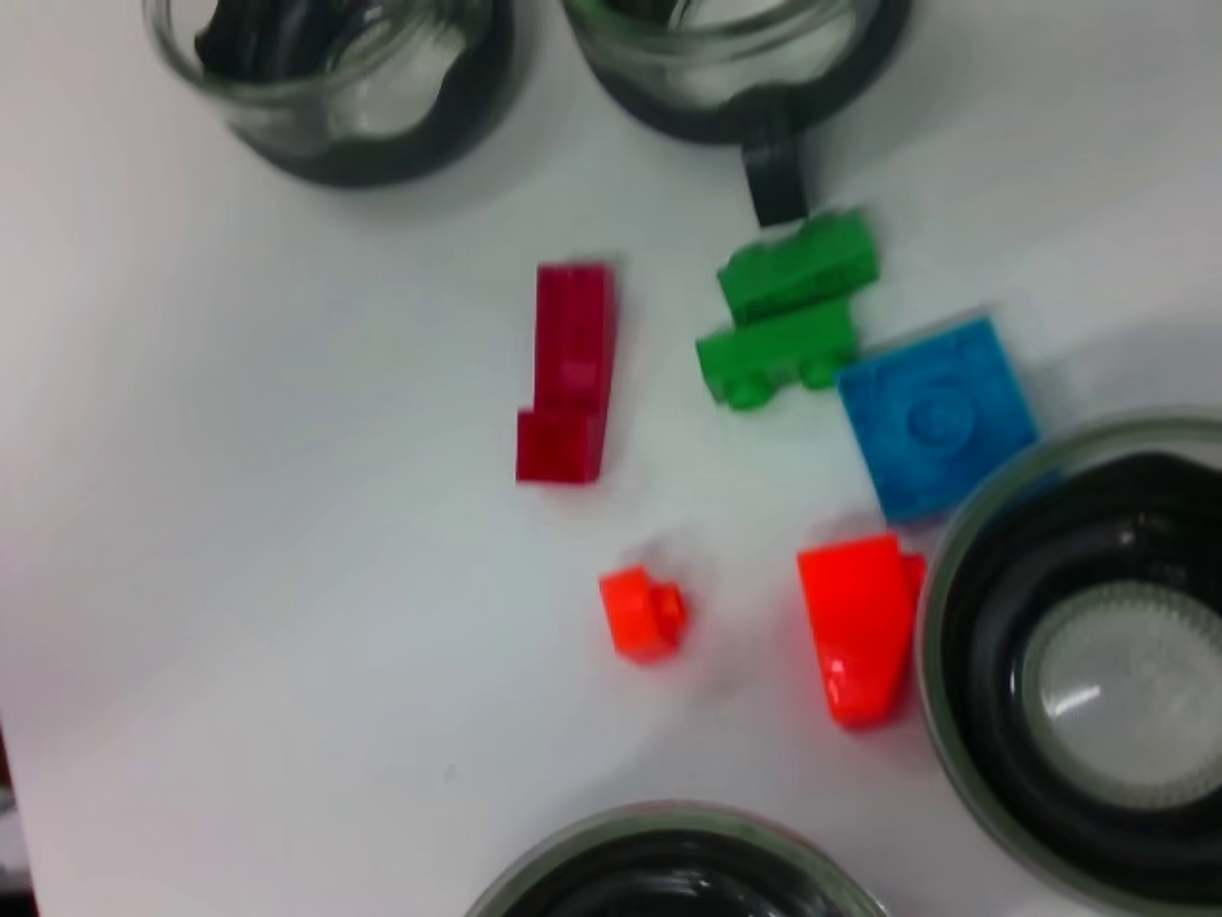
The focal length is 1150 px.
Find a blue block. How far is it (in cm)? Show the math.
Location: (940, 415)
Opposite edges: (861, 451), (1021, 393)
Size in pixels = √((1021 - 861)² + (451 - 393)²) = 170 px
True size ≈ 3.3 cm
Depth = focal length × true size / size in pixels = 1150 × 3.3 / 170 = 22.3 cm
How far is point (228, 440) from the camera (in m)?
0.29
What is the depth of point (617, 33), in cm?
23.9
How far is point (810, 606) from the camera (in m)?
0.23
